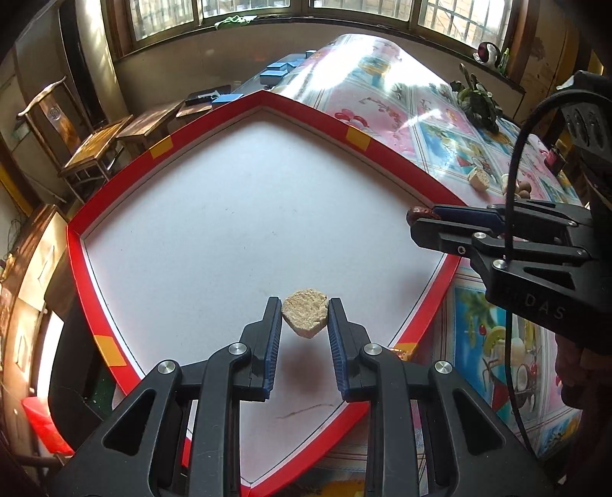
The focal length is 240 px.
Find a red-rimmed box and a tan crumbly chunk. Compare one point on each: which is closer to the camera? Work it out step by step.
Red-rimmed box: pixel (214, 115), depth ≈ 20.6 cm
Tan crumbly chunk: pixel (305, 318), depth ≈ 11.4 cm
Comparison: 11.4 < 20.6
Answer: tan crumbly chunk
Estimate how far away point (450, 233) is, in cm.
11.2
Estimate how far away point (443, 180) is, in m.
0.232
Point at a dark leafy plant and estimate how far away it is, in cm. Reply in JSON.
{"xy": [478, 103], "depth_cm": 32.0}
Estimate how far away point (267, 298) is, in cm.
14.4
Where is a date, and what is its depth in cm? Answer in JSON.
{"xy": [419, 211], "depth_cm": 13.4}
